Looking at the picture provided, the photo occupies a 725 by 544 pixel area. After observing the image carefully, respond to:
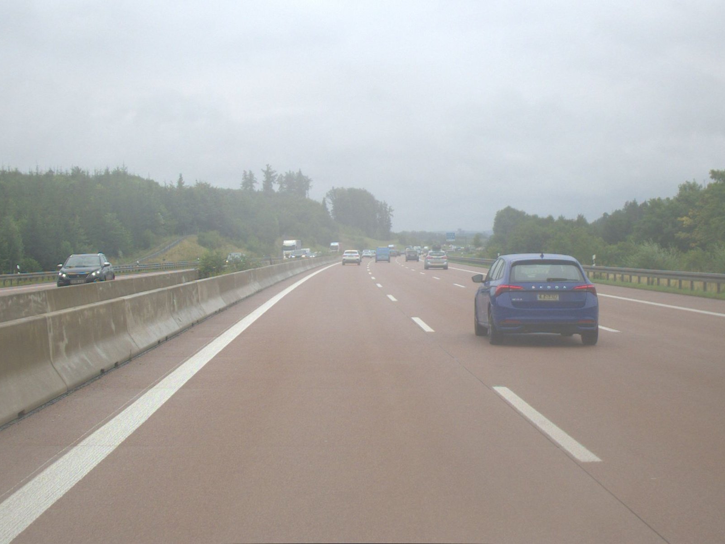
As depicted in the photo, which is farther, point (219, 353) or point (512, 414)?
point (219, 353)

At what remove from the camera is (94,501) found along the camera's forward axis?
31.5 ft

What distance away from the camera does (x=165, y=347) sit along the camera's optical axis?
23451 millimetres

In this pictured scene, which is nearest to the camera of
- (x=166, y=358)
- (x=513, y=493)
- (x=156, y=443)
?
(x=513, y=493)

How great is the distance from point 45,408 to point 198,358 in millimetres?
7699

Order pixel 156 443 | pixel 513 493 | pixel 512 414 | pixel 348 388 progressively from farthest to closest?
pixel 348 388, pixel 512 414, pixel 156 443, pixel 513 493

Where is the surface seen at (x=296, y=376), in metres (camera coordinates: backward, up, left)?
(-19.03, -1.26, 0.81)

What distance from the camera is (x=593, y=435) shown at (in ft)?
42.9

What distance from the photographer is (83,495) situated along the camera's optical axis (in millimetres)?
9732

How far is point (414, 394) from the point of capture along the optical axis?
54.5ft

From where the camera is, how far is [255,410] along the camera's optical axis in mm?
14876

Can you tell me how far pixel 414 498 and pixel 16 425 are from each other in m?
4.59

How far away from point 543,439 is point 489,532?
4304 mm

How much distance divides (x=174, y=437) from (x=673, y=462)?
4.04 meters

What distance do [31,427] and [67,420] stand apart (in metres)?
0.71

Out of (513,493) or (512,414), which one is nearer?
(513,493)

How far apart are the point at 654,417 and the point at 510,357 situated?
792cm

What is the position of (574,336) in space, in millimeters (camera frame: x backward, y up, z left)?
(-22796, -933, -3111)

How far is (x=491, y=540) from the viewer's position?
8291 millimetres

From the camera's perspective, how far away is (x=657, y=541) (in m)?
8.27

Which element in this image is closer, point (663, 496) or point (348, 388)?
point (663, 496)

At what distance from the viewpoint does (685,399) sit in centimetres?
1624

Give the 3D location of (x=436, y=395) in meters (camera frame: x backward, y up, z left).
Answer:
(-16.52, -1.30, -0.79)
